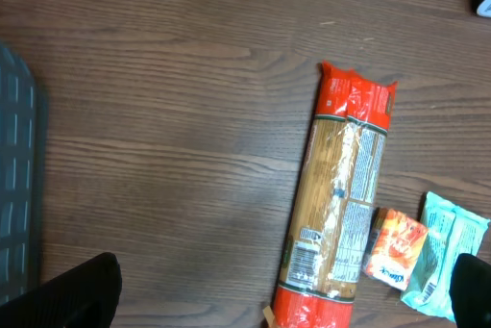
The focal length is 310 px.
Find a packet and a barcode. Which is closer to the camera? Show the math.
Packet: pixel (457, 227), depth ≈ 34.9 cm
Barcode: pixel (302, 269), depth ≈ 31.6 cm
Compare the depths: 31.6 < 34.9
Closer to the camera: barcode
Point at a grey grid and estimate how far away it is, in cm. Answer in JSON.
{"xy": [3, 81], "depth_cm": 25.1}
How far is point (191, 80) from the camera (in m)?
0.348
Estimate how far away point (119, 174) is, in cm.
33.1
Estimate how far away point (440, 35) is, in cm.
39.4
